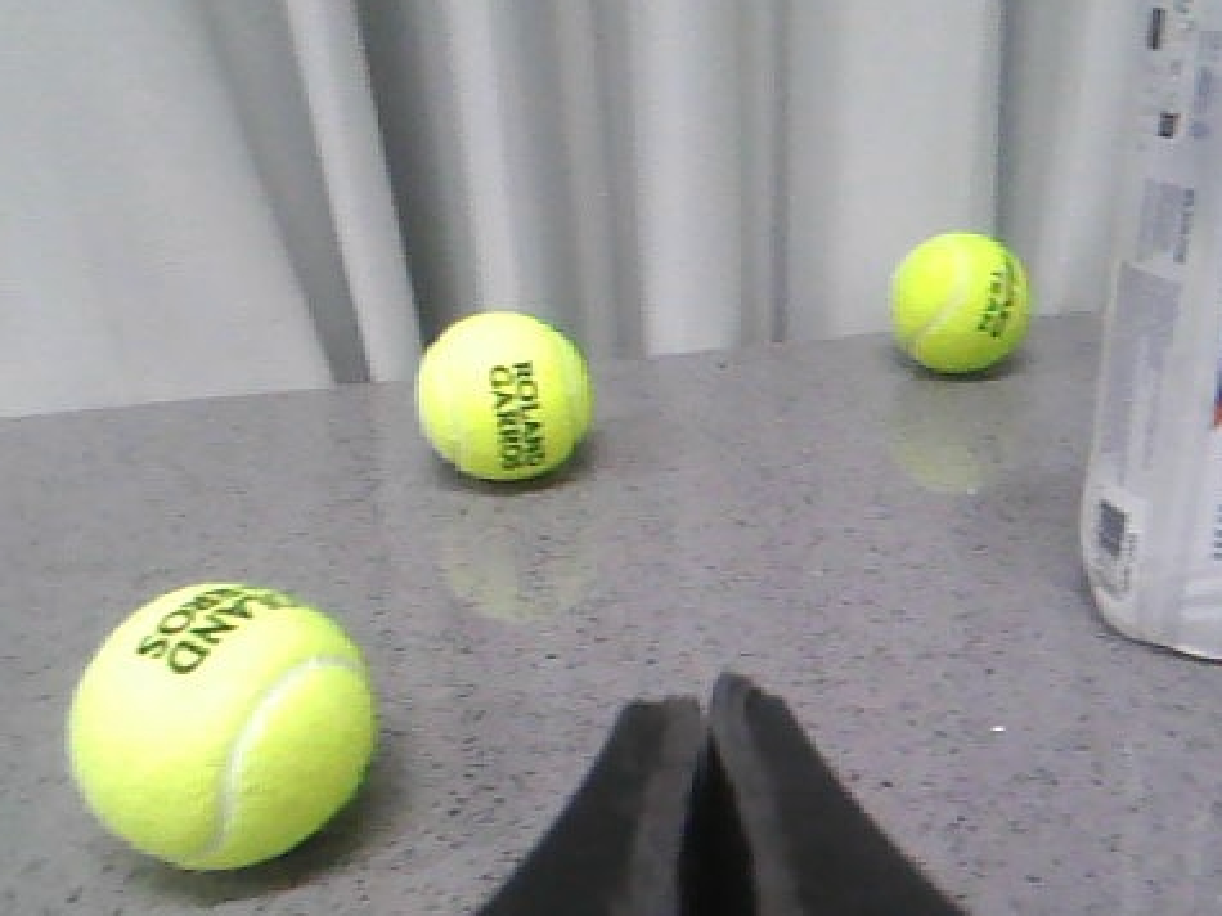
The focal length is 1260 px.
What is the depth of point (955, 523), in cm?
46.8
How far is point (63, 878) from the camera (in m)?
0.312
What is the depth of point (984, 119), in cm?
64.3
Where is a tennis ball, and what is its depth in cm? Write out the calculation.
Position in the image: (222, 711)
Edges: (222, 585), (222, 868)
Apparent size = 868 - 585 = 283 px
True size ~ 6.5 cm
Distance = focal length * true size / apparent size = 1260 * 6.5 / 283 = 28.9 cm
